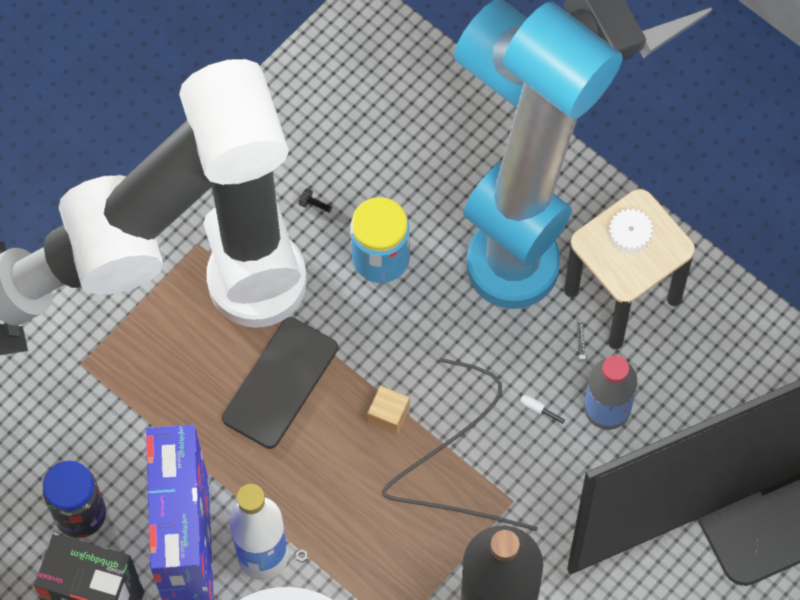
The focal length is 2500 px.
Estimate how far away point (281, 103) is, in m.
3.195
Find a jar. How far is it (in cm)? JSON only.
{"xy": [380, 240], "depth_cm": 299.9}
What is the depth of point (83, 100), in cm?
422.7
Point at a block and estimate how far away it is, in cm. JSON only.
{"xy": [388, 410], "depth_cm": 299.6}
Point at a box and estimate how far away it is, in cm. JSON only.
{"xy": [179, 514], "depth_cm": 278.1}
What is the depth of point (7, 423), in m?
3.035
